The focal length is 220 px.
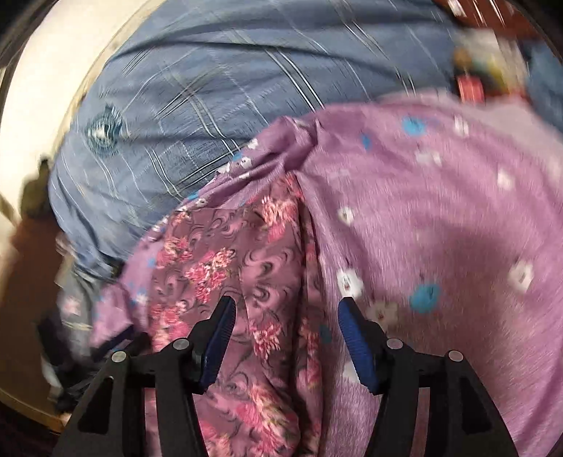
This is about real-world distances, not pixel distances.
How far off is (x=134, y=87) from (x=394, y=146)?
48.5 centimetres

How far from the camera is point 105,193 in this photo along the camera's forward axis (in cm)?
45.0

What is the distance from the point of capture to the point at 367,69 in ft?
0.84

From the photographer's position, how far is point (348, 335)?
9.2cm

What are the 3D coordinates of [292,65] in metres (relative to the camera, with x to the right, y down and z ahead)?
(0.017, -0.248, 0.271)

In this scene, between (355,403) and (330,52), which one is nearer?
(355,403)

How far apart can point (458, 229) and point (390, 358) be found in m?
0.12

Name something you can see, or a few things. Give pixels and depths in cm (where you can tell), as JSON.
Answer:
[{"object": "purple cloth", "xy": [442, 226], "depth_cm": 13.9}, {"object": "pale wall", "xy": [36, 102]}]

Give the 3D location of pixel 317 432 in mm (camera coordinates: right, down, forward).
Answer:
(23, 130, 97)

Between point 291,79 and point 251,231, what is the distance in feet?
0.80

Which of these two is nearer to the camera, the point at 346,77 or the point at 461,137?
the point at 461,137

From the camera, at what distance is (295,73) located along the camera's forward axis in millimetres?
279

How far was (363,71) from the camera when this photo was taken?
260mm

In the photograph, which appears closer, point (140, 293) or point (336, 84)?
point (336, 84)

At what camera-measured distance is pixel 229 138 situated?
351 millimetres

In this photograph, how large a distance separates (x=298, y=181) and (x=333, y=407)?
0.22 metres

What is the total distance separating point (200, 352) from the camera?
2.74 inches

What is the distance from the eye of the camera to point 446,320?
0.348 feet
